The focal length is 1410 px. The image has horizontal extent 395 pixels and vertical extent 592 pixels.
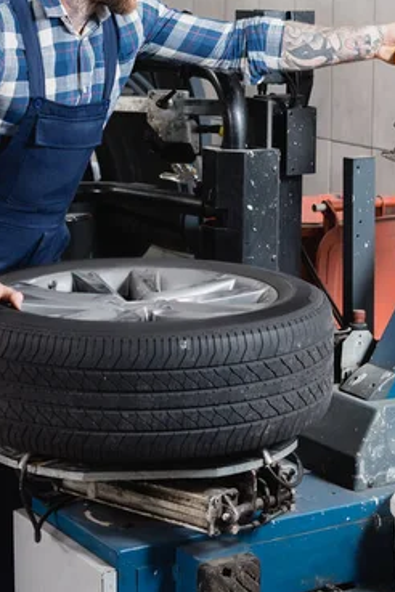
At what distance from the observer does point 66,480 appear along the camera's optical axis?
2453 mm

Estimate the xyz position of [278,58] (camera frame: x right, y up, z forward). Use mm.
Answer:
(168, 492, 2924)

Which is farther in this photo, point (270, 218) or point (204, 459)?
point (270, 218)

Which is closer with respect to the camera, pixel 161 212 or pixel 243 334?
pixel 243 334

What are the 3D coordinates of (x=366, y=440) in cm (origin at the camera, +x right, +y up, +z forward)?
(32, -27, 268)

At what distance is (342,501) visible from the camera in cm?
263

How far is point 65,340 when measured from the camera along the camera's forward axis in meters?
2.20

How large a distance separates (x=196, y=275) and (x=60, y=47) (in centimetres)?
50

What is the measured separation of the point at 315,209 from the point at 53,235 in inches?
39.1

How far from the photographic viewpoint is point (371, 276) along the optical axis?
10.1 ft

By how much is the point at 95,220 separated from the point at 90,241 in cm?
5

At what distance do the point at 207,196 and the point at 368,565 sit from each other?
0.80 m

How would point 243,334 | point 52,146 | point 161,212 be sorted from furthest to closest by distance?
point 161,212 > point 52,146 > point 243,334

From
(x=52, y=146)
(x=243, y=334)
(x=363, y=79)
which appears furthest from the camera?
(x=363, y=79)

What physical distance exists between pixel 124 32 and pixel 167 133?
39 centimetres

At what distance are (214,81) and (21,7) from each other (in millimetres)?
524

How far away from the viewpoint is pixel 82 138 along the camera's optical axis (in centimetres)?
269

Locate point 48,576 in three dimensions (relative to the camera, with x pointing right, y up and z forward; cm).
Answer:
(-27, -51, 256)

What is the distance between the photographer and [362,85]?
164 inches

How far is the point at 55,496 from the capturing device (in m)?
2.55

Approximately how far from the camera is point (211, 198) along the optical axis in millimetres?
2870

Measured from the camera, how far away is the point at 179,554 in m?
2.39
